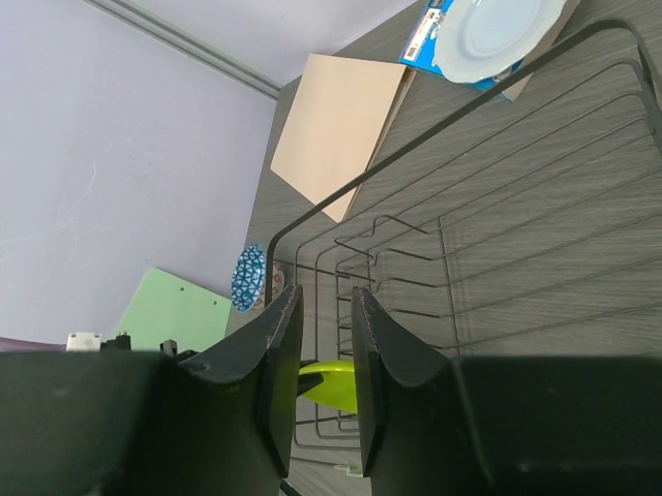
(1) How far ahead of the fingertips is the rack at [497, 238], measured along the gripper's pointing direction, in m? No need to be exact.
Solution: 0.18
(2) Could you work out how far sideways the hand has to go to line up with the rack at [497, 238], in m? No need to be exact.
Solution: 0.16 right
